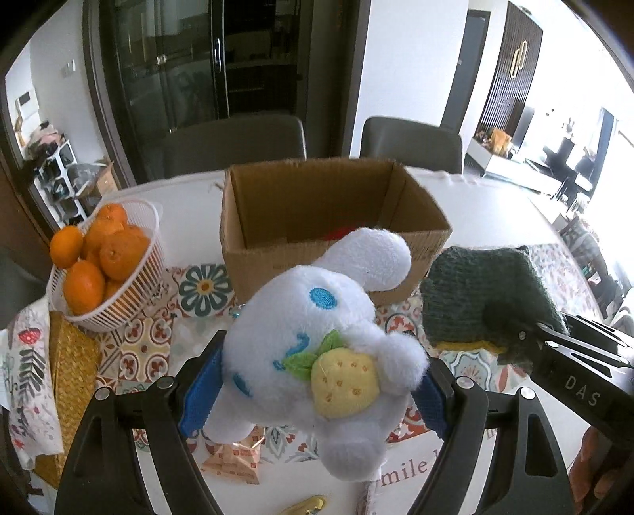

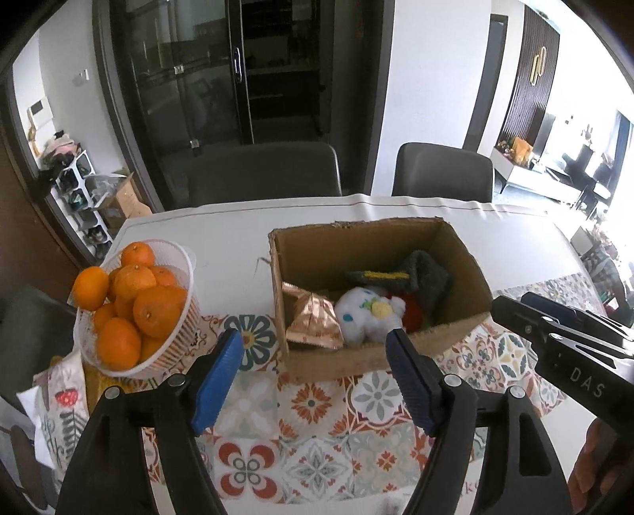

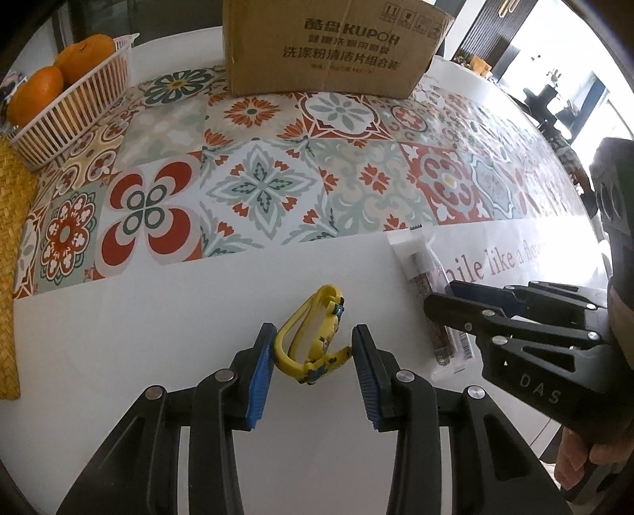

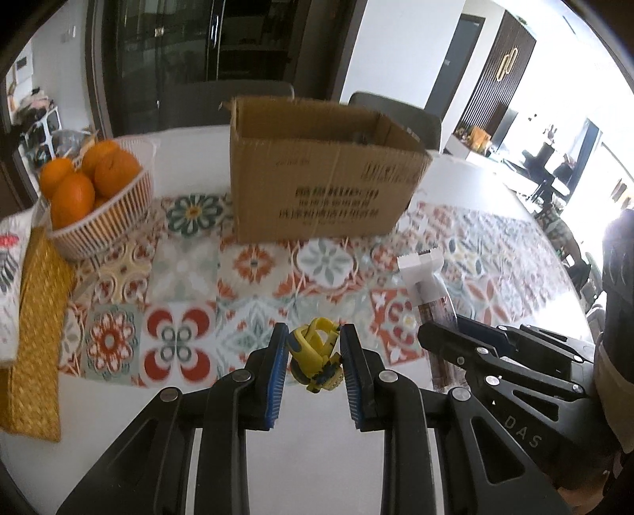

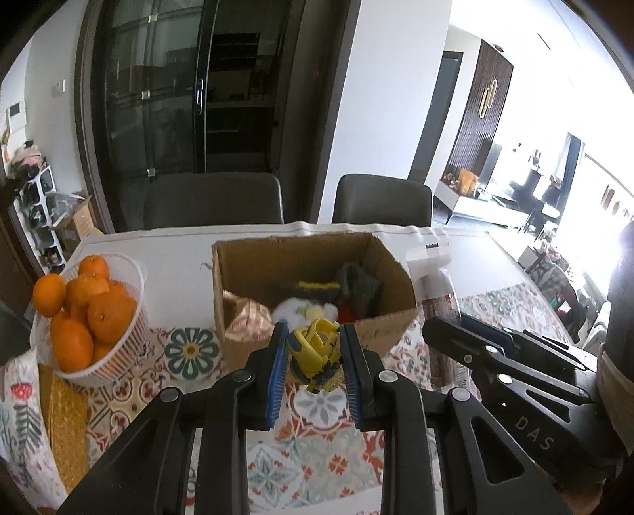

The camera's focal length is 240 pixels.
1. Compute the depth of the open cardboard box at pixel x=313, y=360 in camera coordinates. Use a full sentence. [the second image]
The distance between the lens and the open cardboard box at pixel x=313, y=360 is 8.2 inches.
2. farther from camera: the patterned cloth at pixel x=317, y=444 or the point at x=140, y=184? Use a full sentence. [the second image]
For the patterned cloth at pixel x=317, y=444 versus the point at x=140, y=184, the deeper object is the point at x=140, y=184.
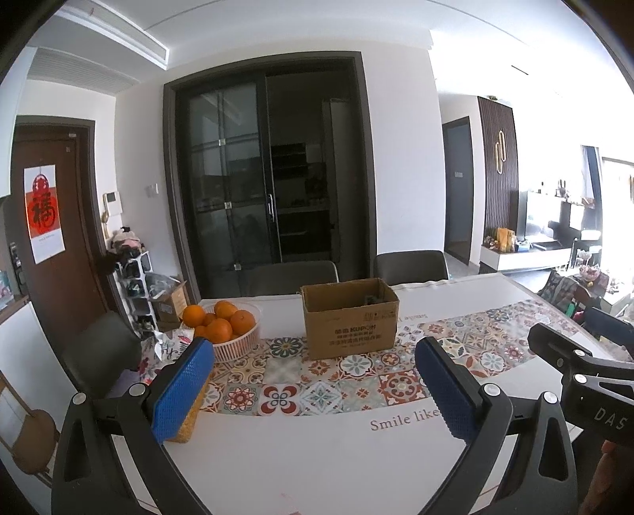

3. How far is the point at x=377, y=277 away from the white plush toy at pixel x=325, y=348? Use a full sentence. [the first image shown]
A string stretched from the point at x=377, y=277 to the white plush toy at pixel x=325, y=348 would measure 2.1 inches.
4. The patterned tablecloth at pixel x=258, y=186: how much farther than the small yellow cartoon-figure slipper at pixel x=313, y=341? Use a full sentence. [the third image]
The depth of the patterned tablecloth at pixel x=258, y=186 minus the depth of the small yellow cartoon-figure slipper at pixel x=313, y=341 comes out to 2.4 inches.
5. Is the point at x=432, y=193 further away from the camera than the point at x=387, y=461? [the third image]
Yes
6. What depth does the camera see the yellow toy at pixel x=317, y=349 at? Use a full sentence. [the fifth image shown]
The distance between the lens and the yellow toy at pixel x=317, y=349 is 4.5 inches.
